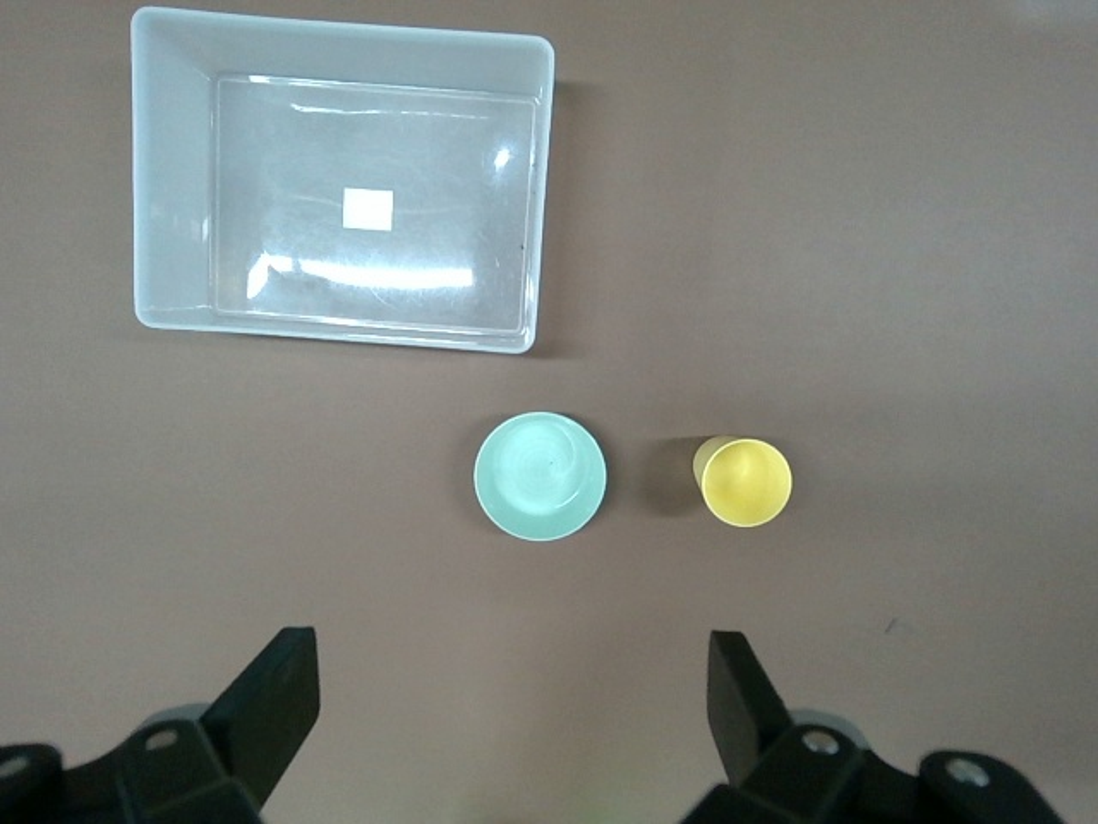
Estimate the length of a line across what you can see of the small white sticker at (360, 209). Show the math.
True span: about 4.4 cm
Opposite edges: (343, 209), (392, 209)
Span in the image = 392 - 343 = 49 px
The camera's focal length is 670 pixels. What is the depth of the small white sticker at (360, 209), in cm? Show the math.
Depth = focal length * true span / span in the image = 670 * 4.4 / 49 = 60.2 cm
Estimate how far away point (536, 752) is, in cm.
68.5
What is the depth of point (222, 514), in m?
0.649
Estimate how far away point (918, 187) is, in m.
0.611
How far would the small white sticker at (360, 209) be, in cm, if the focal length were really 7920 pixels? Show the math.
Depth = focal length * true span / span in the image = 7920 * 4.4 / 49 = 711.2 cm
